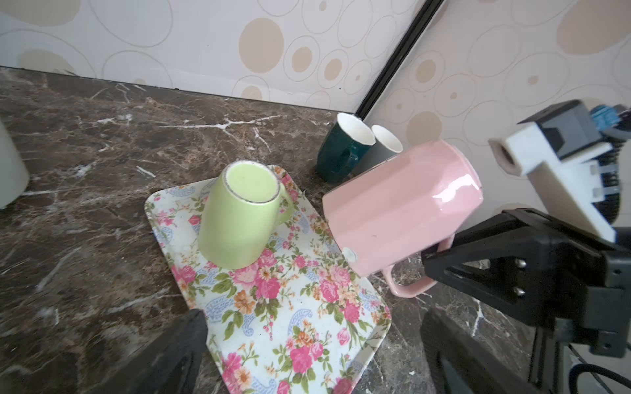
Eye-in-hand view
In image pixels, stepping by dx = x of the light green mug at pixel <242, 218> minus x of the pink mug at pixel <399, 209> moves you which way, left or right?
left
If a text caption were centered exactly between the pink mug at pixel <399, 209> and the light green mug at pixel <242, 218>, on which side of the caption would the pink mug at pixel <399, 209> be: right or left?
right
